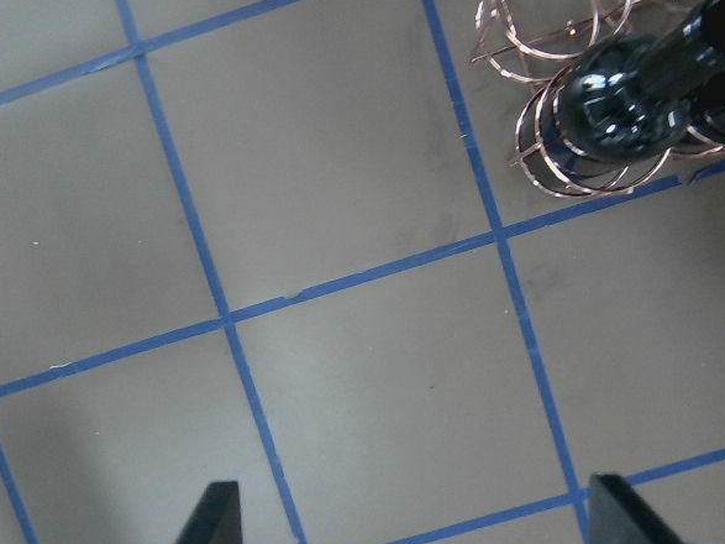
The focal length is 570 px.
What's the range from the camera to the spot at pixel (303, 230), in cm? The spot at pixel (303, 230) sits about 48.6 centimetres away.
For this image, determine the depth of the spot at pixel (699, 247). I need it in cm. 47.0 centimetres or so.
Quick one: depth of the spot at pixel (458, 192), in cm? The depth is 47.6 centimetres.
